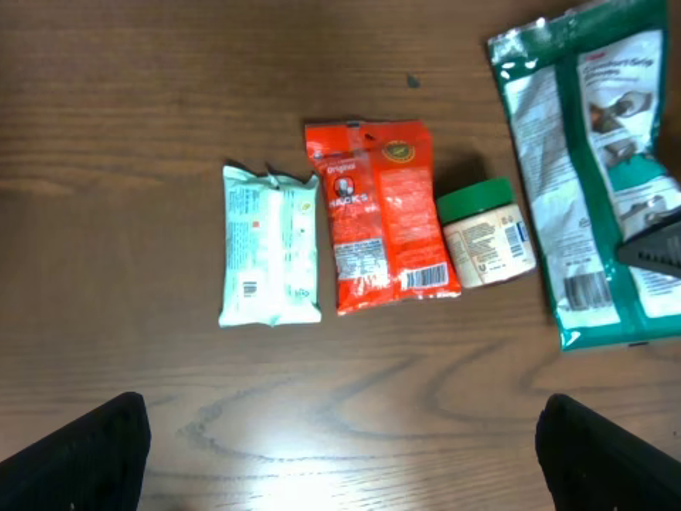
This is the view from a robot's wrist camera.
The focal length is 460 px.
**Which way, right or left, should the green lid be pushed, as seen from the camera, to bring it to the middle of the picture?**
Left

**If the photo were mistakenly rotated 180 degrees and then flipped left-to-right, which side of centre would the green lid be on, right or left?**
Right

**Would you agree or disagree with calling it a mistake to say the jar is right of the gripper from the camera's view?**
Disagree

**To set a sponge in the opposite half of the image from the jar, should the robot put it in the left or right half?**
Left

